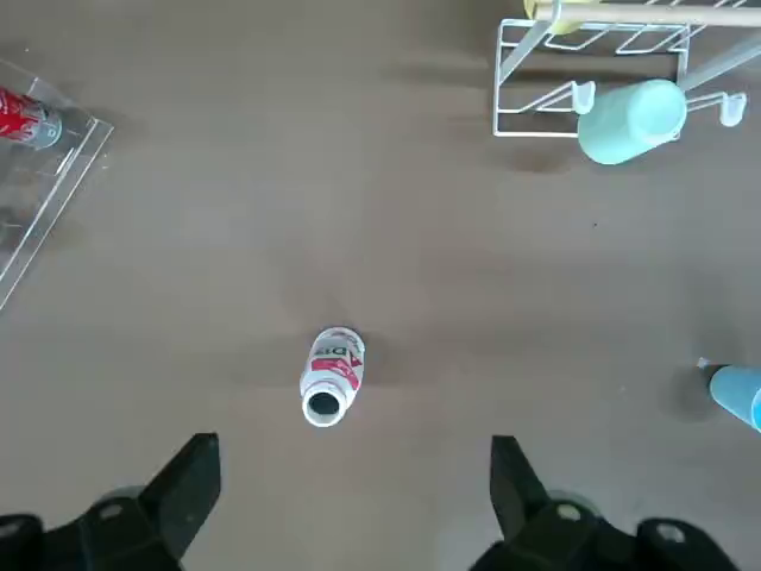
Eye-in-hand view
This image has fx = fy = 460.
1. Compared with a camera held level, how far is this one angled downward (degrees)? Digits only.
83
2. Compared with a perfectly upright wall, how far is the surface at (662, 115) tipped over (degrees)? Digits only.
89
